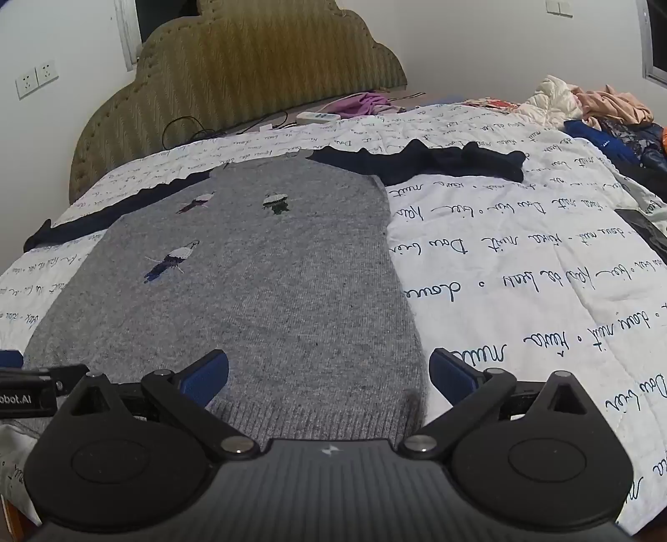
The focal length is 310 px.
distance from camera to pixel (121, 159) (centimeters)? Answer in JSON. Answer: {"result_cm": 88.3}
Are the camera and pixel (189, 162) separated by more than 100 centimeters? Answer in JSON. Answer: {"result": false}
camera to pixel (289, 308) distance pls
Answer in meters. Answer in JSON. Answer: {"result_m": 0.237}
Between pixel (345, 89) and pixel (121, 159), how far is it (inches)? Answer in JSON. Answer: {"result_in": 49.9}
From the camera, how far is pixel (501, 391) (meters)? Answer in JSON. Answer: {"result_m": 0.075}
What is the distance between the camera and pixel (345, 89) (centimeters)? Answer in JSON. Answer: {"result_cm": 155.1}
